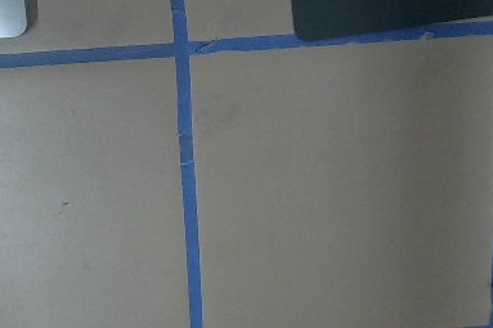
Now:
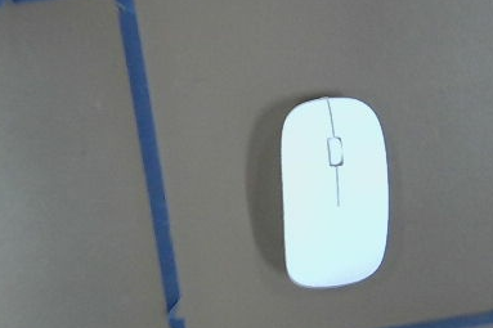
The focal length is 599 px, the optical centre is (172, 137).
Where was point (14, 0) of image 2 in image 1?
[431, 36]
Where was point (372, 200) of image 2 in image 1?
out of view
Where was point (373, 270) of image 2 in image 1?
out of view
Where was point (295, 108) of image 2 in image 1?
out of view
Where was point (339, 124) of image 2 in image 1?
out of view
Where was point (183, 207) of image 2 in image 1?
out of view
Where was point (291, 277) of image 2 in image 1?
out of view
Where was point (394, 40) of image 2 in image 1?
out of view
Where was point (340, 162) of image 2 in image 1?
out of view
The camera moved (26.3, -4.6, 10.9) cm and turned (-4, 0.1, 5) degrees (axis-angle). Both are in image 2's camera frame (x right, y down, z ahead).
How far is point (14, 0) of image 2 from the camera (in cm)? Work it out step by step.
Same point in image 1: (431, 36)
Lens distortion: small
With the camera's turn undone = (431, 36) rotated by (4, -0.1, -5) degrees = (422, -30)
Shift in x = 422 - 14 = 408 px
Pixels from centre = 422 - 172 = 250 px
Depth = (focal length * move right - pixels from centre * move ahead) / shift = (599 * 26.3 - 250 * 10.9) / 408 = (15753.7 - 2725) / 408 = 13028.7 / 408 = 31.9 cm
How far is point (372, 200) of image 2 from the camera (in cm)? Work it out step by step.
Same point in image 1: out of view, so can't triangulate
Depth ≈ 34.4 cm
